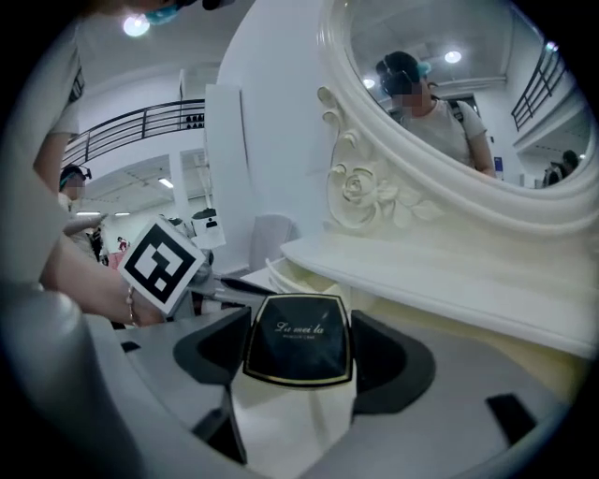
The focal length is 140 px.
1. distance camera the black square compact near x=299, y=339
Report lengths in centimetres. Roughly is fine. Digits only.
9
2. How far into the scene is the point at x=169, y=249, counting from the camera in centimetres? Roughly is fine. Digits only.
10
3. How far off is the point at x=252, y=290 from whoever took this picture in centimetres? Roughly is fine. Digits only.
20
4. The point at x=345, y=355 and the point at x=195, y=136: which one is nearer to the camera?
point at x=345, y=355
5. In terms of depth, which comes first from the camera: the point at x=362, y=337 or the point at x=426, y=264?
point at x=362, y=337
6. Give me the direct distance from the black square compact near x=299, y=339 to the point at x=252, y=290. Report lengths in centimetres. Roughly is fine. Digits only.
14
